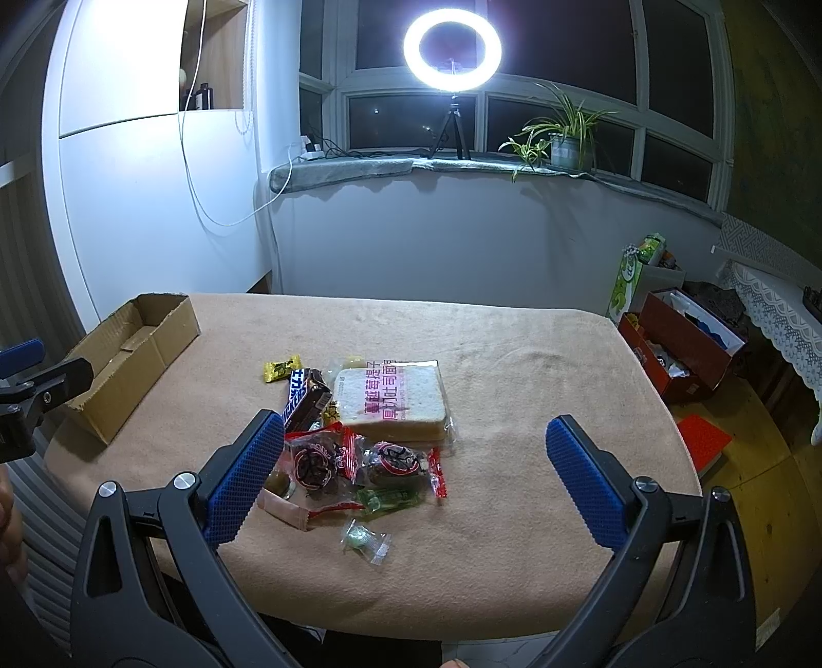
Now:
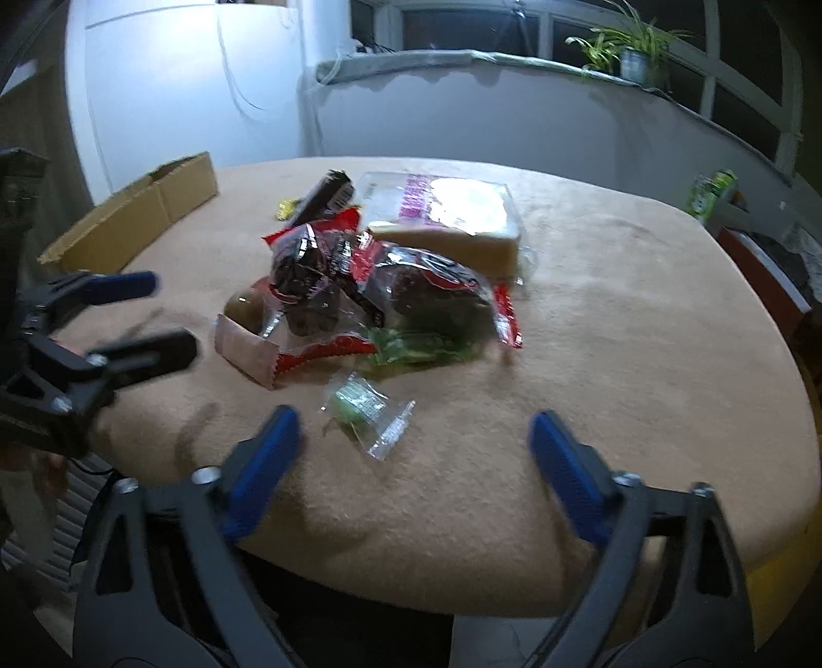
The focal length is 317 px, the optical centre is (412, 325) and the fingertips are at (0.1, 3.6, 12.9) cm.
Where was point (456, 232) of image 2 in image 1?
[403, 422]
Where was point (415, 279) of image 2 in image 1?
[381, 470]
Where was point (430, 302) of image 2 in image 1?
[391, 479]
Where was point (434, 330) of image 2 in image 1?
[395, 488]
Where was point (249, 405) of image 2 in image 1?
[294, 541]
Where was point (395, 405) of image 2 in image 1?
[380, 536]
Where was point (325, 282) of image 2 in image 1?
[330, 474]
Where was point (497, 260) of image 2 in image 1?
[431, 432]
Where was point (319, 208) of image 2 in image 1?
[310, 406]
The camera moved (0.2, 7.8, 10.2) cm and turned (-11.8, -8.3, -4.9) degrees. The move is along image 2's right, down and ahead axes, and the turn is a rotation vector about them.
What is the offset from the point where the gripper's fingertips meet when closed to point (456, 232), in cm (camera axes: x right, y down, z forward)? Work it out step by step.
Match in image 1: (403, 422)
Lens distortion: small
With the camera's turn undone = (403, 422) rotated by (11.8, 8.3, 4.9) degrees = (443, 355)
Disparity in y = 355 - 232 = 123 px
Pixels from centre = 355 - 325 = 30 px
Depth = (focal length * move down - pixels from centre * move ahead) / disparity = (317 * 7.8 - 30 * 10.2) / 123 = (2472.6 - 306) / 123 = 2166.6 / 123 = 17.6 cm
Right of the camera ~ 2.5 cm
Down from the camera ~ -5.4 cm
Offset = (right, down, depth) - fingertips = (2.5, -5.4, 17.6) - (0.1, 3.6, 12.9) = (2.4, -9.0, 4.7) cm
Would closing now pinch that exact spot? no
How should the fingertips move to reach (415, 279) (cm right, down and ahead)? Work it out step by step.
Match in image 1: (381, 470)
Lens distortion: too large to triangulate
Depth by eye ~ 13.3 cm
Right of the camera = (x - centre x) * depth / focal length = (415 - 412) * 13.3 / 317 = 0.1 cm
Down from the camera = (y - centre y) * depth / focal length = (279 - 325) * 13.3 / 317 = -1.9 cm
Offset = (right, down, depth) - fingertips = (0.1, -1.9, 13.3) - (0.1, 3.6, 12.9) = (0.0, -5.5, 0.4) cm
Would closing now pinch that exact spot? no
